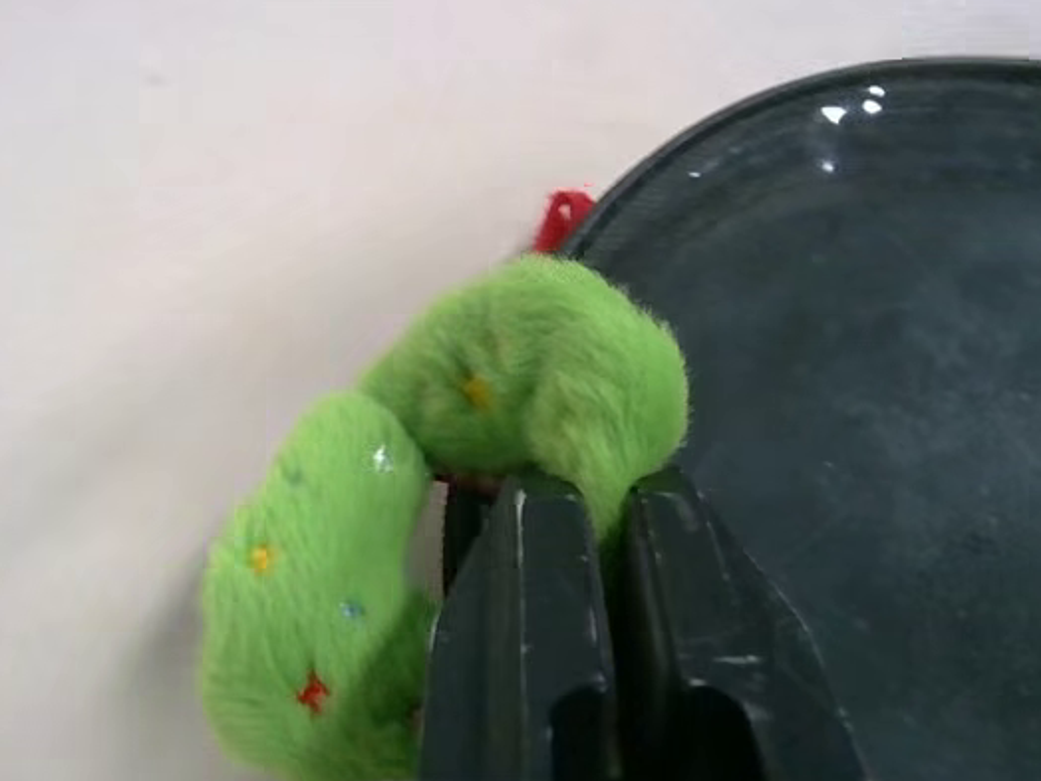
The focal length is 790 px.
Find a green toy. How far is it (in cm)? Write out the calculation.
Pixel: (535, 368)
Edges: (228, 752), (612, 288)
Apparent size = √((612 - 228)² + (752 - 288)²) = 602 px
True size ≈ 7.0 cm
Depth = focal length · true size / apparent size = 790 · 7.0 / 602 = 9.2 cm
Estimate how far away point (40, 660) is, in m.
0.135
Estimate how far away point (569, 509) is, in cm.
7.9
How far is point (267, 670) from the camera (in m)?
0.084
